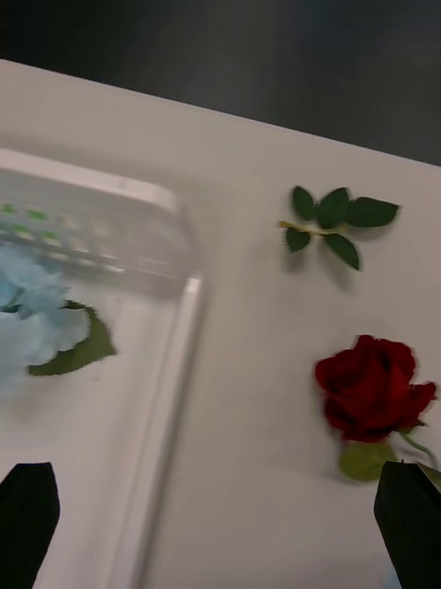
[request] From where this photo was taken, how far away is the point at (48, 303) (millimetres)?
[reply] 260 mm
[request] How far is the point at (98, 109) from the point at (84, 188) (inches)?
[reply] 8.3 in
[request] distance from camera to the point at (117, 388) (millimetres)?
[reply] 311 mm
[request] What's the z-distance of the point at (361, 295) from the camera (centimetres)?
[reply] 36.9 cm
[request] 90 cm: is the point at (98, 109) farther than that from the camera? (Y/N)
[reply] N
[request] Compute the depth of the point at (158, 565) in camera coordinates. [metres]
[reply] 0.288 m
